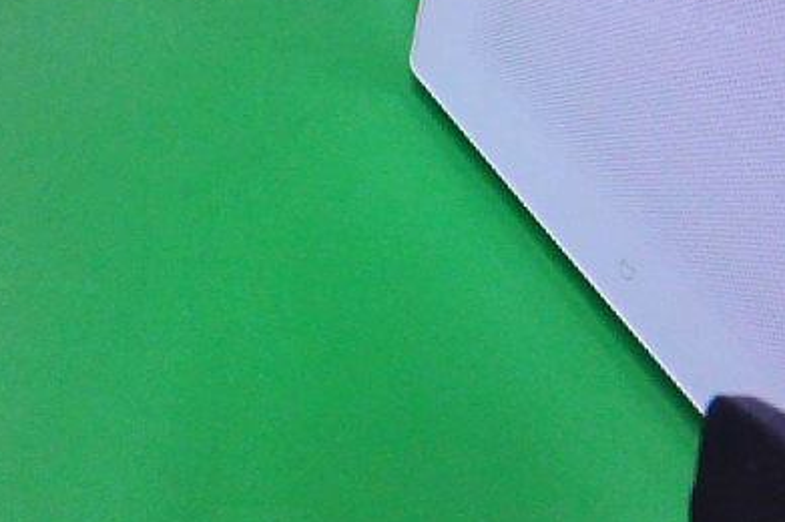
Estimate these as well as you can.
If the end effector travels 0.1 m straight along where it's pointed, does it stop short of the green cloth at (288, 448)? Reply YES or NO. YES
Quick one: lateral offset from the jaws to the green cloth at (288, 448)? It comes to 0.003 m to the left.
